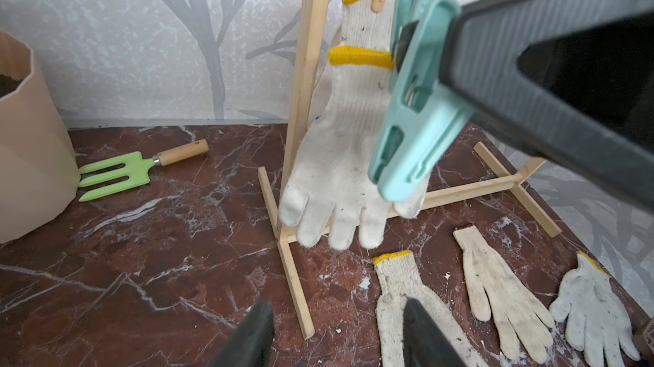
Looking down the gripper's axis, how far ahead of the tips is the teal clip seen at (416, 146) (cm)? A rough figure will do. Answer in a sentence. The fingertips would come level with the teal clip seen at (416, 146) after a forward move of 1 centimetre.
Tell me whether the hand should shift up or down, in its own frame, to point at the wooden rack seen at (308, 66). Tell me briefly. It's up.
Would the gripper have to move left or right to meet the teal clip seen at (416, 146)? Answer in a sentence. Relative to my fingers, the teal clip seen at (416, 146) is on my right.
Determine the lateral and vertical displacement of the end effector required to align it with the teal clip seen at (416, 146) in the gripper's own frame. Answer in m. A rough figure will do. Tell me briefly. Move 0.02 metres to the right and 0.06 metres up.
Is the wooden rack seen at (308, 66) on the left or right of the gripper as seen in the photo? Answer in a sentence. With the gripper as reference, the wooden rack seen at (308, 66) sits to the left.
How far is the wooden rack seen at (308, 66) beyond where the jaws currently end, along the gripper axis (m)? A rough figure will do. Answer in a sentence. The axial distance from the jaws to the wooden rack seen at (308, 66) is 0.16 metres.
